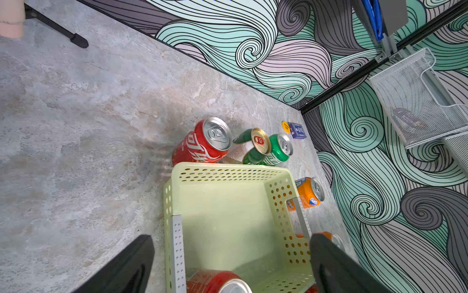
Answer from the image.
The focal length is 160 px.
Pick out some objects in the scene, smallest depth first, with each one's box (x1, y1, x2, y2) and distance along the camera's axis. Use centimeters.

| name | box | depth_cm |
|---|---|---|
| red soda can | [186, 269, 252, 293] | 19.2 |
| red soda can | [172, 117, 233, 166] | 24.1 |
| green soda can | [222, 128, 271, 164] | 30.6 |
| light green plastic basket | [163, 162, 315, 293] | 34.5 |
| green soda can | [261, 134, 293, 166] | 35.8 |
| orange soda can | [286, 177, 324, 211] | 36.6 |
| white wire mesh basket | [370, 48, 468, 149] | 52.8 |
| small blue box | [289, 123, 307, 139] | 68.9 |

